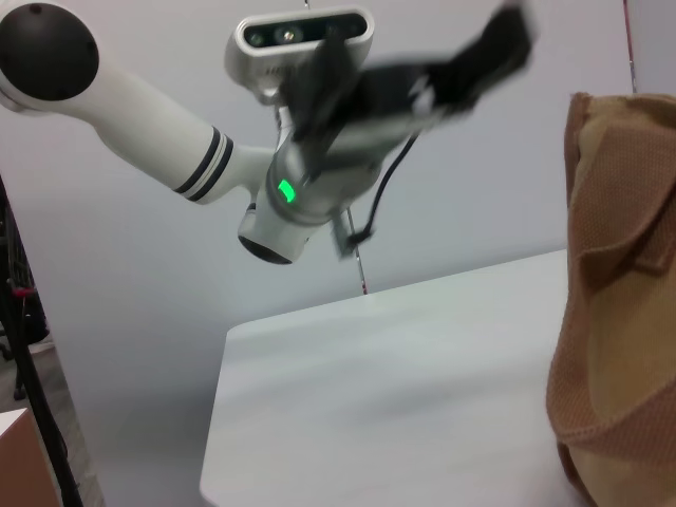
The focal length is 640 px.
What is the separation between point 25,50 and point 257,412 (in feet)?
1.120

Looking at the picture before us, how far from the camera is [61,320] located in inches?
32.98

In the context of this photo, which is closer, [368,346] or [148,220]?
[368,346]

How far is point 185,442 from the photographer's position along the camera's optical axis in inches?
34.91

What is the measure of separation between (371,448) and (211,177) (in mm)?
253

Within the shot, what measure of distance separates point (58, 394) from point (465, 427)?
85.98 inches

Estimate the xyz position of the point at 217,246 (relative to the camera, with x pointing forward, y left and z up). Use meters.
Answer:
(0.829, 0.166, 0.011)

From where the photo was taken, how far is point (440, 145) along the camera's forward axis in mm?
830

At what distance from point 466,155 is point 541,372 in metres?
0.375

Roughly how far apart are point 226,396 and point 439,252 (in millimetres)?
368

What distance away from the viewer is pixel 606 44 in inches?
32.03

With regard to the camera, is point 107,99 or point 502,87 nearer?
point 107,99

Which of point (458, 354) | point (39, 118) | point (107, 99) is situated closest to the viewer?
point (107, 99)

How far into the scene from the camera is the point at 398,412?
520mm

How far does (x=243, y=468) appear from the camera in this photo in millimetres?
486

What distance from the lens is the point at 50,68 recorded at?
436 millimetres

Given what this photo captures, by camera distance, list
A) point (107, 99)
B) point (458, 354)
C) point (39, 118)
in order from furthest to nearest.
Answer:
point (39, 118), point (458, 354), point (107, 99)

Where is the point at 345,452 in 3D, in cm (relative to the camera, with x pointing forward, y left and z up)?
(47.8, -0.1, -14.7)

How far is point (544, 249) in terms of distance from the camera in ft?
2.838

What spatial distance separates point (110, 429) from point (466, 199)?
571 millimetres

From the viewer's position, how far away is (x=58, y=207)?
31.71 inches

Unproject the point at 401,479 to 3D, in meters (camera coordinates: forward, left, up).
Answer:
(0.431, -0.038, -0.150)

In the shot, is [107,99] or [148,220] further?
[148,220]
